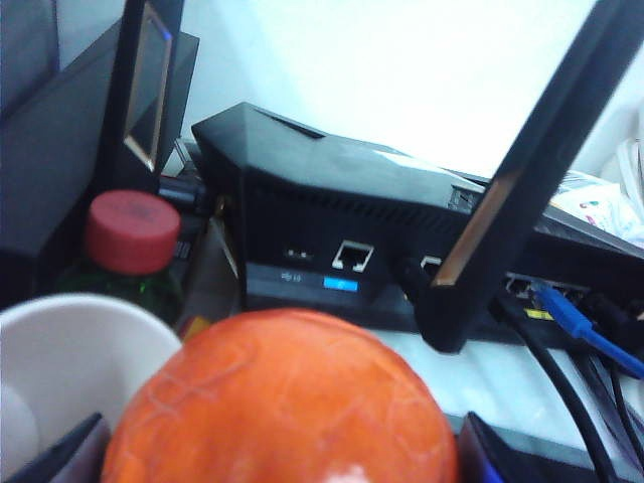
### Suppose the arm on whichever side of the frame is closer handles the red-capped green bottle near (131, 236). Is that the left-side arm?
yes

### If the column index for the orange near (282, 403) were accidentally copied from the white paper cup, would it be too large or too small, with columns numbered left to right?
too small

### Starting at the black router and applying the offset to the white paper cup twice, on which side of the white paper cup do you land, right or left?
left

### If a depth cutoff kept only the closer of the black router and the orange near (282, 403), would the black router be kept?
no

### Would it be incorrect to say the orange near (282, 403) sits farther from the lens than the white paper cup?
yes

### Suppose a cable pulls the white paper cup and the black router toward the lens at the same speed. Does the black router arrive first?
no

